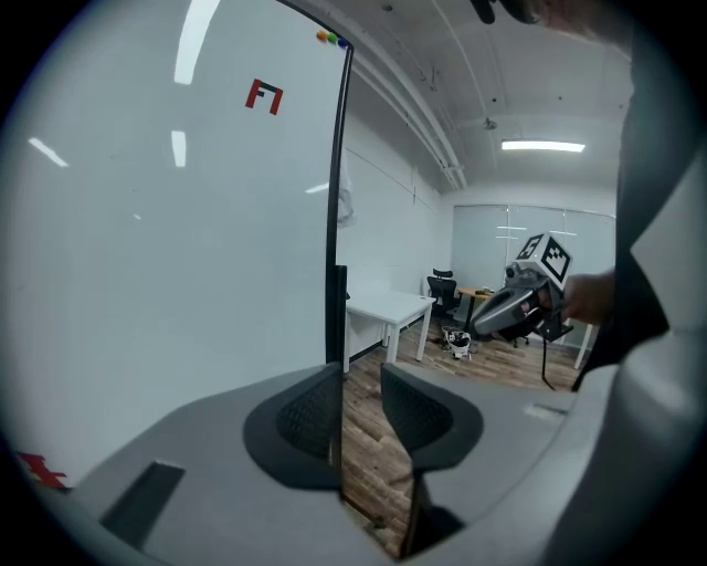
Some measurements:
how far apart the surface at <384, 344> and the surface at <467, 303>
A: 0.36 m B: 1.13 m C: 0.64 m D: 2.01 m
D

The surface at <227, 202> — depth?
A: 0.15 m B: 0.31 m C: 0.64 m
A

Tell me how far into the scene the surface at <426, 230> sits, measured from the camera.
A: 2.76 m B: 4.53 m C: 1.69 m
A

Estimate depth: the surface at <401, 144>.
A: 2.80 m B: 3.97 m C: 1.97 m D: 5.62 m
C

